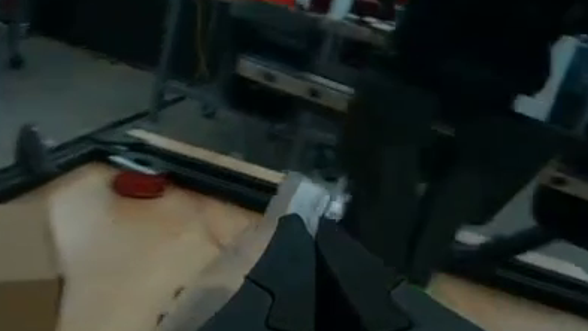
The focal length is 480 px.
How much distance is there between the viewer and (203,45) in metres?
3.550

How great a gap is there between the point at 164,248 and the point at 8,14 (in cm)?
385.1

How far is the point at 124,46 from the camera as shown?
451.0cm

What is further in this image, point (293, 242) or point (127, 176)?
point (127, 176)

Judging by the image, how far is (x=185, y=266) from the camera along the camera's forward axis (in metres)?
0.451

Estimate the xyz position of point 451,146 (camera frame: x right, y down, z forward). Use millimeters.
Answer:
(57, -7, 180)

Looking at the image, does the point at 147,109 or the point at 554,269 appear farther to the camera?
the point at 147,109

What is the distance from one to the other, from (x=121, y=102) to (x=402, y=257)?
3680 millimetres

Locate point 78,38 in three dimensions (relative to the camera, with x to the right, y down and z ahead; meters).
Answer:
(-2.095, -1.237, 4.539)

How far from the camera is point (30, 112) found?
2.836 meters

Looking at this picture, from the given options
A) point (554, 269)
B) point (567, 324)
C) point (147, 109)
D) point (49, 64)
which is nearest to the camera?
point (567, 324)

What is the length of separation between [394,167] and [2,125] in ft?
9.433

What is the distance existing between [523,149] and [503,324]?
417 millimetres

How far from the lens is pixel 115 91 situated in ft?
12.406

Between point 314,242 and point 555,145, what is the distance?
129 millimetres

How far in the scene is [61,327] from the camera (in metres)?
0.331

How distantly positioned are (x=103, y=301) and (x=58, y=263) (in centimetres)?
7.2

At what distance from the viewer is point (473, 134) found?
175mm

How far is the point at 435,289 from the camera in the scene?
0.554 meters

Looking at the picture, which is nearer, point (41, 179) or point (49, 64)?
point (41, 179)

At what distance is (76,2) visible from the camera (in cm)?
447.4

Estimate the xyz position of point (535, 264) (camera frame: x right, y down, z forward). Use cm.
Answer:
(31.8, 13.1, 65.7)

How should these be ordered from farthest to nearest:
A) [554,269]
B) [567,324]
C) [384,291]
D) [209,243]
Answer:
[554,269] → [567,324] → [209,243] → [384,291]
